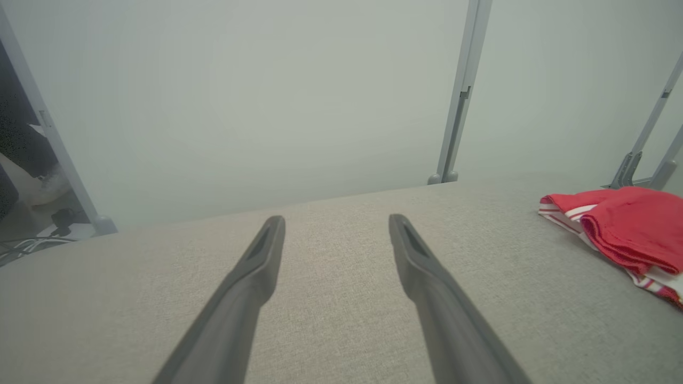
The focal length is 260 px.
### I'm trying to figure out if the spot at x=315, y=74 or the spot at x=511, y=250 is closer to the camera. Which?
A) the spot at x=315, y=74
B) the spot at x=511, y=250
B)

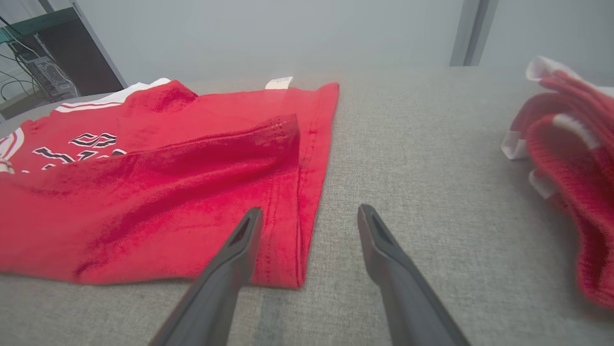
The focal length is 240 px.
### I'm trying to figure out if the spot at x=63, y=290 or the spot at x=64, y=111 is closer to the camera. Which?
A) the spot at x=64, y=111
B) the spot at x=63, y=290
B)

